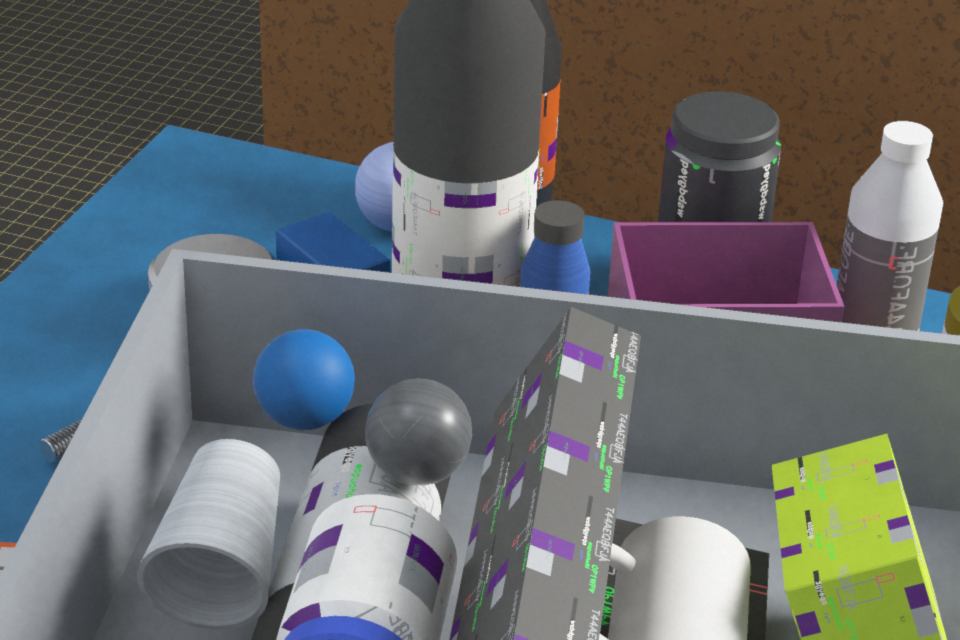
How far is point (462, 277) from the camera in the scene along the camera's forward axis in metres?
1.218

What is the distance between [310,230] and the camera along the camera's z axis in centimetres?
133.4

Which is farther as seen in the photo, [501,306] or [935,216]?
[935,216]

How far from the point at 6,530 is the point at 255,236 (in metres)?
0.344

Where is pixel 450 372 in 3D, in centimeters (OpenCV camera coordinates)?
(-1.7, 3.1, 118.5)

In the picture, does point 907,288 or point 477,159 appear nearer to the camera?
point 477,159

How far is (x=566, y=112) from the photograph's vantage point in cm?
164.4

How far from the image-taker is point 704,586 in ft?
3.124

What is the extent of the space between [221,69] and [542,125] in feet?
7.390

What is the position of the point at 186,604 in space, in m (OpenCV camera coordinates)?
(-0.150, 0.145, 1.029)

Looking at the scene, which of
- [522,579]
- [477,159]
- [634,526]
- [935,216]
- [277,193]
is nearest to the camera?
[522,579]

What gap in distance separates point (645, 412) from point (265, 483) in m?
0.255

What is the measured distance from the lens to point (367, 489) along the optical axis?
1.064 meters

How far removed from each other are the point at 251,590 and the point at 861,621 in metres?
0.307

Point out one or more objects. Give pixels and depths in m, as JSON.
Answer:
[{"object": "mug", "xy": [680, 583], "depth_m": 0.952}]

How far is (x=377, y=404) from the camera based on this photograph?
3.471 feet

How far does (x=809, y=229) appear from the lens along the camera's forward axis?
1283mm

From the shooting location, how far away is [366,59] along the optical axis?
168.4cm
